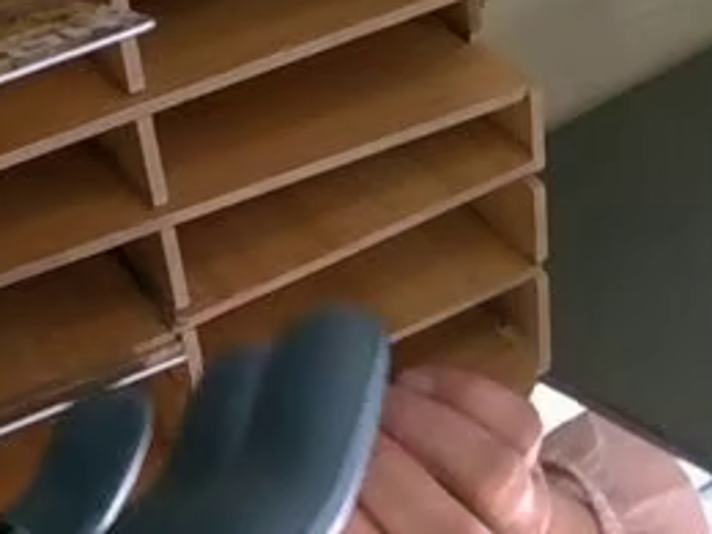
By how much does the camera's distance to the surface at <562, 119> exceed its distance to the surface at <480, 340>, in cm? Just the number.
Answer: 16.0
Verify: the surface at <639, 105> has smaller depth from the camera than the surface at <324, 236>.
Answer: No.
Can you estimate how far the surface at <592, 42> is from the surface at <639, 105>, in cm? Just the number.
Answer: 3.2
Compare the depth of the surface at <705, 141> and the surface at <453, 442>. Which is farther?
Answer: surface at <705, 141>
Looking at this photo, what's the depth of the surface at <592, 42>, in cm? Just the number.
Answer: 46.0
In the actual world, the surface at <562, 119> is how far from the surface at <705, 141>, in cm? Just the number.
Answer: 6.6
